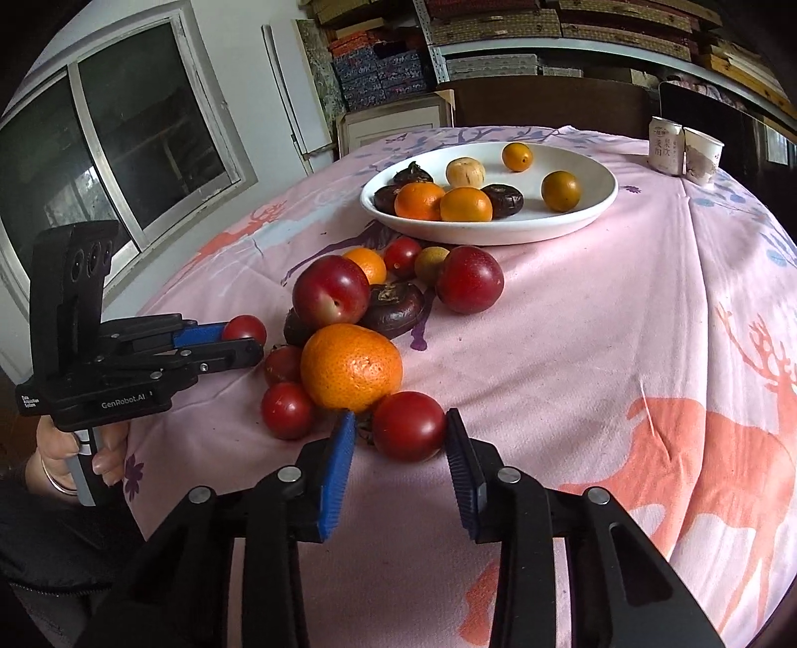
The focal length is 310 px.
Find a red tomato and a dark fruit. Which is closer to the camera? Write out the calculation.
Red tomato: pixel (408, 428), depth ~ 10.8 cm
Dark fruit: pixel (468, 286), depth ~ 15.9 cm
Depths: 10.8 < 15.9
Answer: red tomato
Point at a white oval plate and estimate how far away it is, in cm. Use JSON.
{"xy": [535, 221], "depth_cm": 17.3}
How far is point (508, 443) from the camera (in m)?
0.116
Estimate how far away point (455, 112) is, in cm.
105.3
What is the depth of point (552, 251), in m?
0.202
